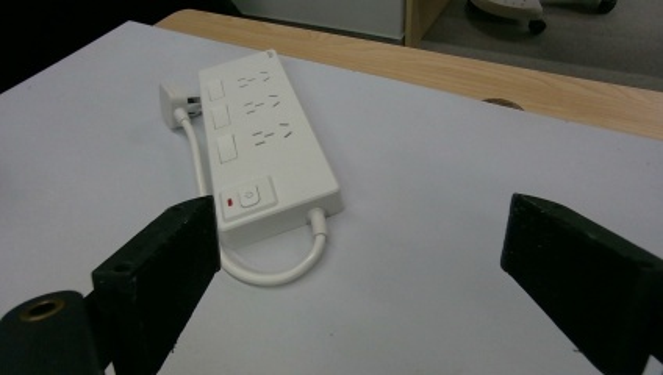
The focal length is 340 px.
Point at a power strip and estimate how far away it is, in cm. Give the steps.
Pixel: (274, 182)
Edges: (209, 162), (310, 128)
Apparent span = √((310 - 209)² + (162 - 128)²) = 107 px
True span ≈ 8.3 cm
Depth = focal length × true span / apparent span = 340 × 8.3 / 107 = 26.4 cm
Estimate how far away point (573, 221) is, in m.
0.08
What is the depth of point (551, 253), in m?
0.08
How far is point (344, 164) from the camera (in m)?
0.28
